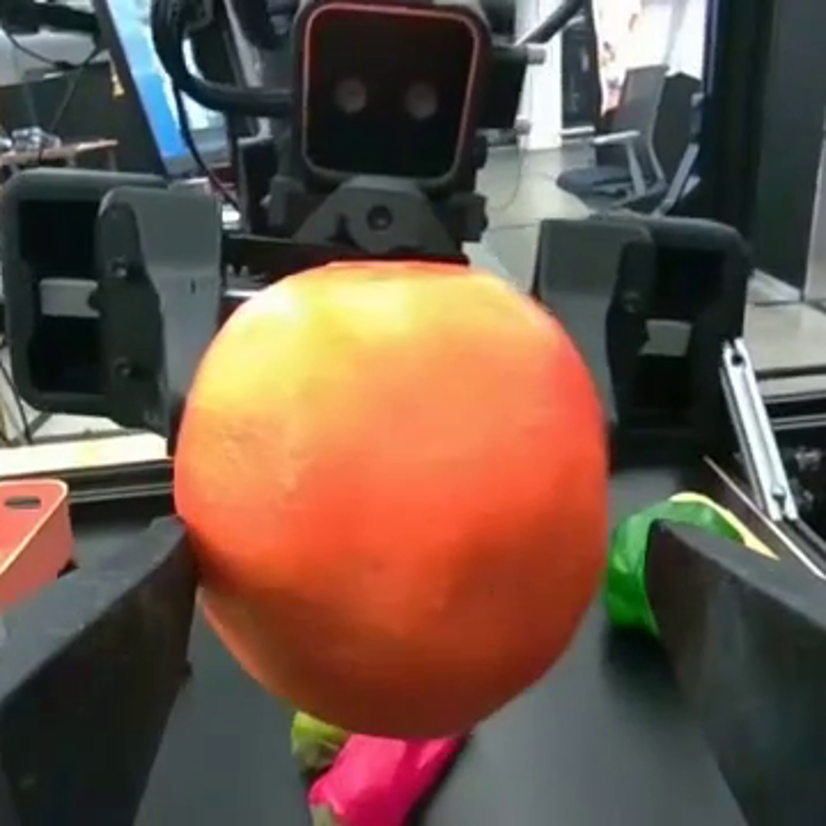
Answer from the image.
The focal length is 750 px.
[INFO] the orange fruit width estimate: 6.1 cm
